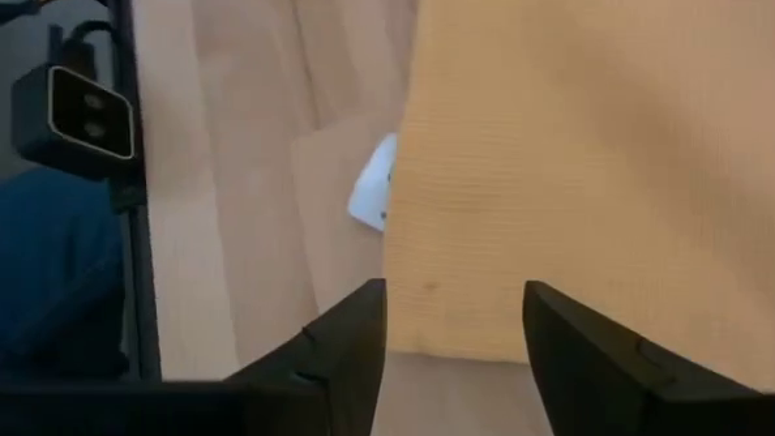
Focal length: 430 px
gripper has to go right for the white tag?
No.
Quick check: fingertips to the white tag, along the approach axis, how far? (Unit: meters) Number only.
0.099
